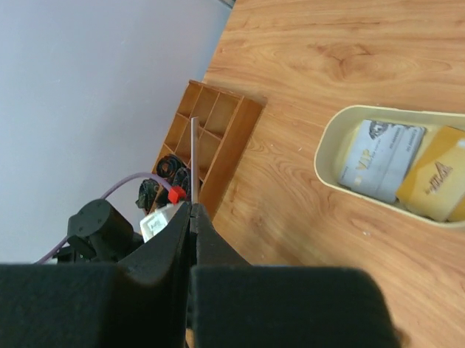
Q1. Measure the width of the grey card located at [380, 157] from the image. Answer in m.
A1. That'd be about 0.074 meters.

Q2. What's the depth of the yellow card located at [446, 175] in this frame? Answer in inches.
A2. Looks like 12.0 inches.

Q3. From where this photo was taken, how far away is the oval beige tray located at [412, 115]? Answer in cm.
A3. Estimated at 33.2 centimeters.

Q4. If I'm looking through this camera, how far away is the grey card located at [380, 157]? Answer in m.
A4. It's about 0.366 meters away.

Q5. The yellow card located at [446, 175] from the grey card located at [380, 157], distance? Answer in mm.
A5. Approximately 71 millimeters.

